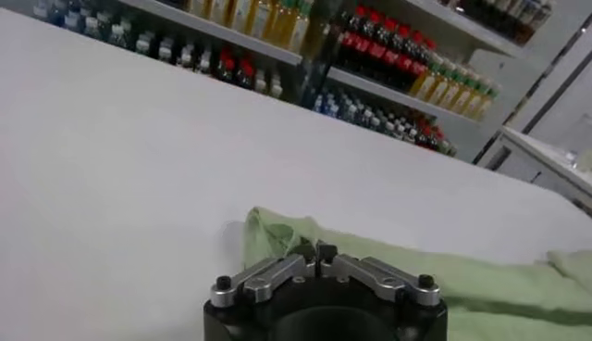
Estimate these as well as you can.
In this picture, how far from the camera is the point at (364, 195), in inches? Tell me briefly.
Roughly 15.5in.
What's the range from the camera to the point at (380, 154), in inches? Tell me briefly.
Its depth is about 20.1in.
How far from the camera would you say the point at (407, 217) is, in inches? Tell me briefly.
15.6in or so.
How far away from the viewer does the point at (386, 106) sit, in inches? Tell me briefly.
Roughly 63.5in.
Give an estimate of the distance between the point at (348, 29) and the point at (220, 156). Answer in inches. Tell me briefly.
About 40.2in.
